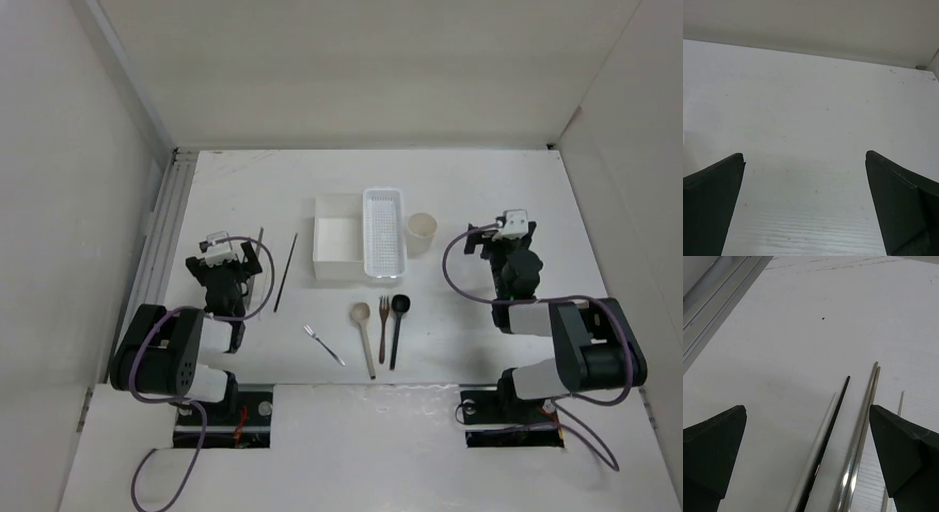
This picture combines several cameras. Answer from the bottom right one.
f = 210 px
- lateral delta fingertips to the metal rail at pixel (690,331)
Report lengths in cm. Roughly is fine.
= 17 left
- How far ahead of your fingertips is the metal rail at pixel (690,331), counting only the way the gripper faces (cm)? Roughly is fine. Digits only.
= 17
